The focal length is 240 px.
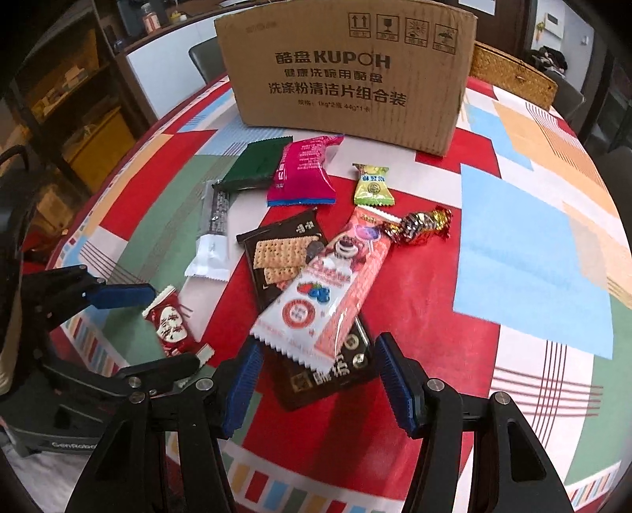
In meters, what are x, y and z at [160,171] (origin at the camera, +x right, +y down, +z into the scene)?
(-0.207, -0.131, 0.247)

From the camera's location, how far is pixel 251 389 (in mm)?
92

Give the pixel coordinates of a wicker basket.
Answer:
(514, 79)

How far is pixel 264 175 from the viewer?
179 millimetres

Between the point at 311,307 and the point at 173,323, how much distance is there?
0.097 m

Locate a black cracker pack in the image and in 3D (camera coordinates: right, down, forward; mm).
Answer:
(284,257), at (-22, -9, 150)

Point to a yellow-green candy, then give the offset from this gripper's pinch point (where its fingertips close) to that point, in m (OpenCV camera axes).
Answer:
(371, 186), offset (0.039, -0.103, 0.047)

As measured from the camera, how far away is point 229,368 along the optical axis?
8.7 cm

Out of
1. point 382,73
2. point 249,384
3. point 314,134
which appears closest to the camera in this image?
point 249,384

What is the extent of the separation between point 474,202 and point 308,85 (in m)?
0.184

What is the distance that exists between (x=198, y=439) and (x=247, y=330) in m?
0.100

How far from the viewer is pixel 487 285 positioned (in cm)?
14.3

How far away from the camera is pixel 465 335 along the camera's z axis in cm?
13.1

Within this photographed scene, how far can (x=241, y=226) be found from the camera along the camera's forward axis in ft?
0.613

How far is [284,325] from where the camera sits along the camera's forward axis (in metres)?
0.105

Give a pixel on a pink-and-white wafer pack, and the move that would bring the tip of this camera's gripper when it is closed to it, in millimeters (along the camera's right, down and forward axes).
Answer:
(328, 292), offset (3, -27, -14)

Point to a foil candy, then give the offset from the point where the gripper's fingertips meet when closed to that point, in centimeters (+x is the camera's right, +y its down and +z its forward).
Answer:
(419, 227), offset (6.4, -6.6, 2.1)

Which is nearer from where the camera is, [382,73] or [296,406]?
[296,406]

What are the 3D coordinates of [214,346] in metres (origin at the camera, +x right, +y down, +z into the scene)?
(-0.070, 0.049, 0.146)

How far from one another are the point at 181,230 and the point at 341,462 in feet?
0.717

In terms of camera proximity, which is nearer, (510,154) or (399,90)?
(399,90)

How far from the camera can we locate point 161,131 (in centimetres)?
30.2
